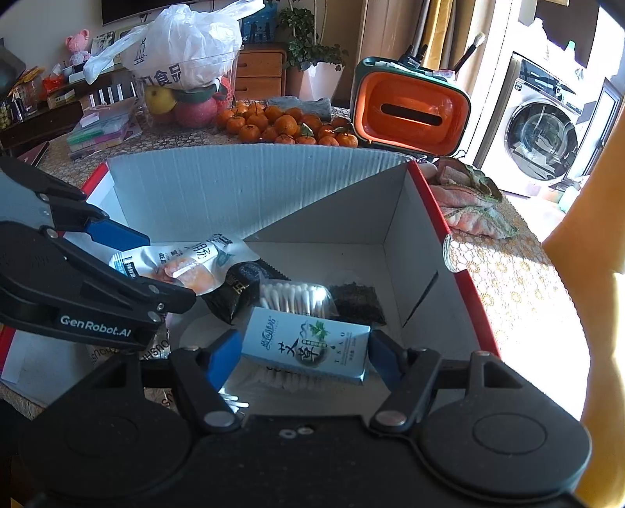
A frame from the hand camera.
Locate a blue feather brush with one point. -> not in view
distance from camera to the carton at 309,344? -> 5.5 in
